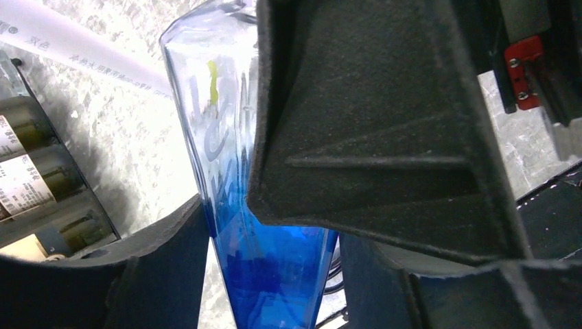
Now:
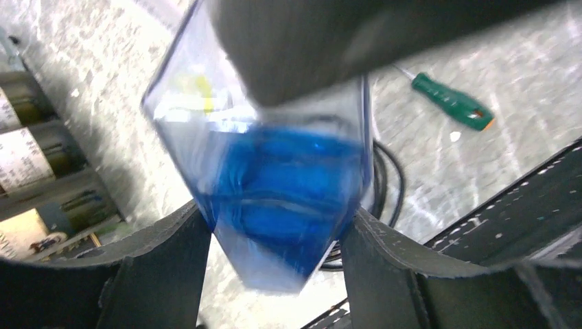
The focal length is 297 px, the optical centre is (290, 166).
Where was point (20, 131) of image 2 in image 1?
[21, 158]
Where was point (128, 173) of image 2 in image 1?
[124, 193]
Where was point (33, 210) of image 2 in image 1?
[32, 235]
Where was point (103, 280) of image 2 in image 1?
on the gripper
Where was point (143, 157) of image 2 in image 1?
[137, 179]
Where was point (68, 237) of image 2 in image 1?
[67, 257]
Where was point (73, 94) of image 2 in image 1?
[73, 115]
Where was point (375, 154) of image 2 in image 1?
hidden
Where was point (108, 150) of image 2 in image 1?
[105, 170]
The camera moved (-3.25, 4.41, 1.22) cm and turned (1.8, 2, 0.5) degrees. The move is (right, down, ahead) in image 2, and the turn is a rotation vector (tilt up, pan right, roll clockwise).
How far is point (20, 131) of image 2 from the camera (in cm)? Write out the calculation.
Same point in image 1: (21, 158)
Lens distortion: small
Without the rotation = (21, 158) rotated by (-1.8, -2, -0.5) degrees = (2, 170)
Disparity in y = 170 − 131 = 39 px
Pixels from centre = 170 − 166 = 4 px
Depth = (focal length × move down − pixels from centre × move ahead) ÷ disparity = (297 × 4.41 − 4 × 1.22) ÷ 39 = (1309.77 − 4.88) ÷ 39 = 1304.89 ÷ 39 = 33.5 cm
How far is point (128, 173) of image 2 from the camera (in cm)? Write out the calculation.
Same point in image 1: (124, 193)
Lens distortion: small
Without the rotation = (124, 193) rotated by (-1.8, -2, -0.5) degrees = (110, 205)
Disparity in y = 205 − 173 = 32 px
Pixels from centre = 205 − 166 = 39 px
Depth = (focal length × move down − pixels from centre × move ahead) ÷ disparity = (297 × 4.41 − 39 × 1.22) ÷ 32 = (1309.77 − 47.58) ÷ 32 = 1262.19 ÷ 32 = 39.4 cm
